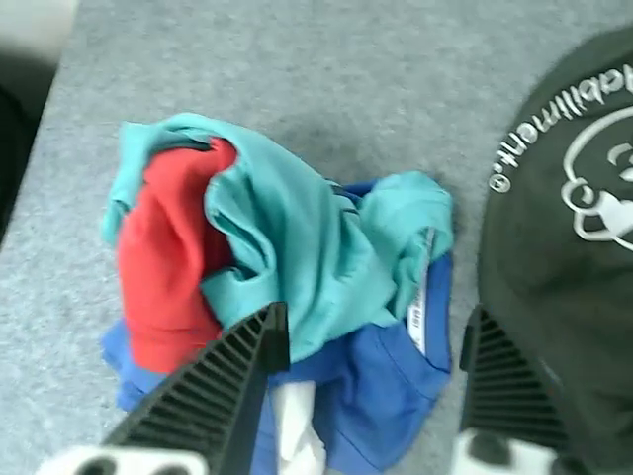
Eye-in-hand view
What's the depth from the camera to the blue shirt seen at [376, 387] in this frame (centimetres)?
30.9 cm

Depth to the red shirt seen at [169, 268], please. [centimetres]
21.1 cm

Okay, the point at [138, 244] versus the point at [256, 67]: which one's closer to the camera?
the point at [138, 244]

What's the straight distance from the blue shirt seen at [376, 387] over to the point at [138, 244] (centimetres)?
18.9 cm

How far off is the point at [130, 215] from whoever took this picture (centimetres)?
21.3 cm

